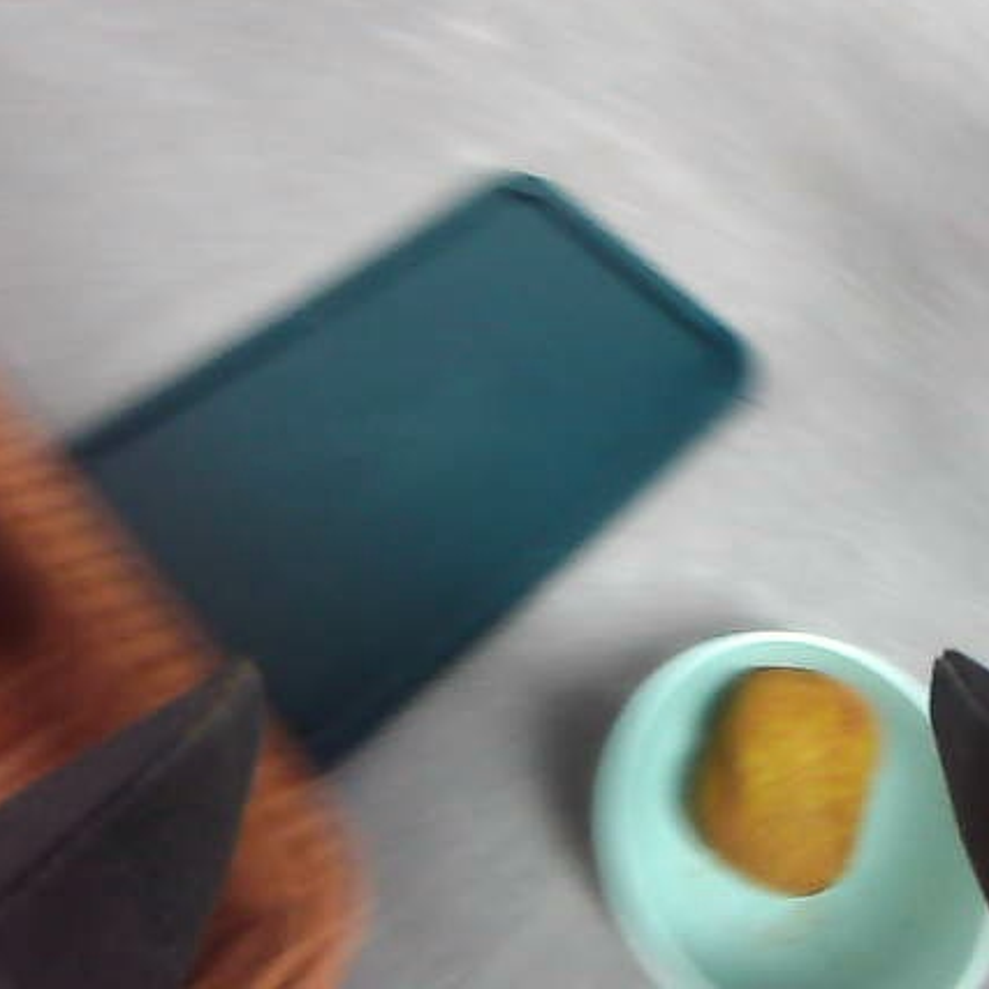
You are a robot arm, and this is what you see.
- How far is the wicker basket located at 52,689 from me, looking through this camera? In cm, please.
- about 34.9 cm
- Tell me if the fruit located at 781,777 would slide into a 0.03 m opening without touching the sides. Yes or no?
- no
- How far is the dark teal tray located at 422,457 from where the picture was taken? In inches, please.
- about 16.5 in
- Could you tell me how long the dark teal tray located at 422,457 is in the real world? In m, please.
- about 0.242 m
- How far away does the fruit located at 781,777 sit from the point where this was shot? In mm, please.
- about 329 mm
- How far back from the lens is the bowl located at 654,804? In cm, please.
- about 36.4 cm
